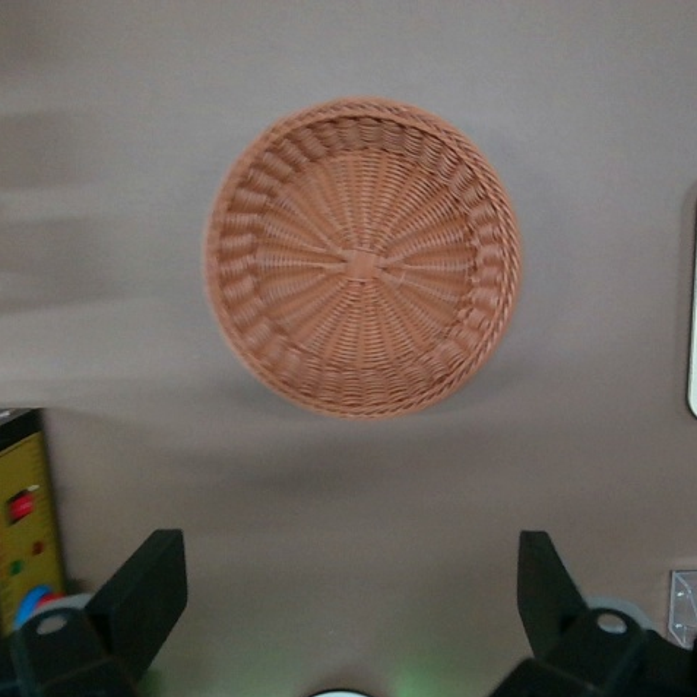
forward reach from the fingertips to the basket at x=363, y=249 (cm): 41.9
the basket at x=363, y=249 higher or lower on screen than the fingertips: higher
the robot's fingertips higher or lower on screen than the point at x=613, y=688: higher
